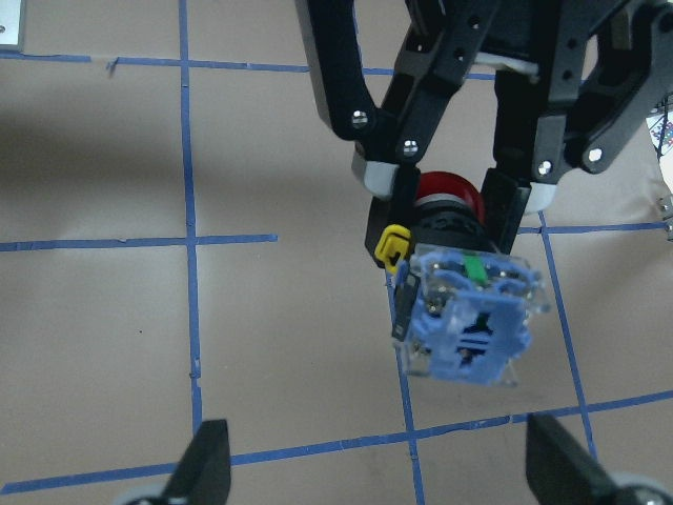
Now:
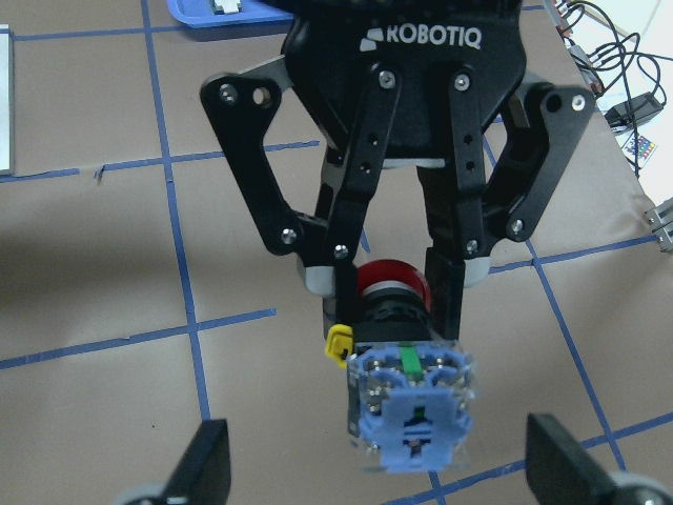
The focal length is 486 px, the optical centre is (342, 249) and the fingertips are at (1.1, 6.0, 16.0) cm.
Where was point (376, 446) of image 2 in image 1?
[426, 350]
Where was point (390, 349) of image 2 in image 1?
[453, 255]
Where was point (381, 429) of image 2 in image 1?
[439, 331]
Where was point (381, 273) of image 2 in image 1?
[439, 185]
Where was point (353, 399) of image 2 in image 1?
[404, 301]
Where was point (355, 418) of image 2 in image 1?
[404, 320]
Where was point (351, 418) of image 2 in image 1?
[398, 321]
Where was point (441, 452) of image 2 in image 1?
[492, 367]
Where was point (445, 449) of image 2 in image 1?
[497, 364]
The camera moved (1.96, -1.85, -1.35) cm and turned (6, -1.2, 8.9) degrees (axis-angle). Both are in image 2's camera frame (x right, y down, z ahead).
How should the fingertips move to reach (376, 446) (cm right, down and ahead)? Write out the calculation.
Same point in image 1: (426, 350)
Lens distortion: small
With the camera's turn undone = (426, 350) rotated by (-6, 1.2, -8.9) degrees = (458, 389)
Shift in x = 458 - 376 = 82 px
Pixels from centre = 458 - 342 = 116 px
Depth = (focal length · move right - pixels from centre · move ahead) / shift = (486 · 1.96 - 116 · (-1.35)) / 82 = (952.56 - (-156.6)) / 82 = 1109.16 / 82 = 13.5 cm
Right of the camera = (x - centre x) · depth / focal length = (376 - 342) · 13.5 / 486 = 0.9 cm
Down from the camera = (y - centre y) · depth / focal length = (446 - 249) · 13.5 / 486 = 5.5 cm
Offset = (right, down, depth) - fingertips = (0.9, 5.5, 13.5) - (1.1, 6.0, 16.0) = (-0.2, -0.5, -2.5) cm
Is that point where the fingertips would close? yes
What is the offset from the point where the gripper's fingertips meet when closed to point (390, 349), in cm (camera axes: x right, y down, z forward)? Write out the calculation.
Same point in image 1: (453, 255)
Lens distortion: small
With the camera's turn undone = (453, 255) rotated by (-6, 1.2, -8.9) degrees = (468, 288)
Shift in x = 468 - 390 = 78 px
Pixels from centre = 468 - 342 = 126 px
Depth = (focal length · move right - pixels from centre · move ahead) / shift = (486 · 1.96 - 126 · (-1.35)) / 78 = (952.56 - (-170.1)) / 78 = 1122.66 / 78 = 14.4 cm
Right of the camera = (x - centre x) · depth / focal length = (390 - 342) · 14.4 / 486 = 1.4 cm
Down from the camera = (y - centre y) · depth / focal length = (349 - 249) · 14.4 / 486 = 3.0 cm
Offset = (right, down, depth) - fingertips = (1.4, 3.0, 14.4) - (1.1, 6.0, 16.0) = (0.3, -3.0, -1.6) cm
Is that point where the fingertips would close? no
